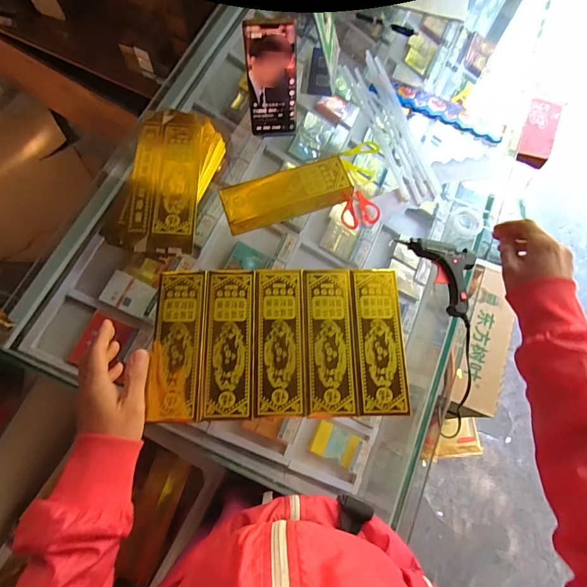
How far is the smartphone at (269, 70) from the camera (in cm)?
56.7
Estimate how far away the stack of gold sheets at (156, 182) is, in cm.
57.2
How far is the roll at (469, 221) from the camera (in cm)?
58.0
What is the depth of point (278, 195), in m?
0.548
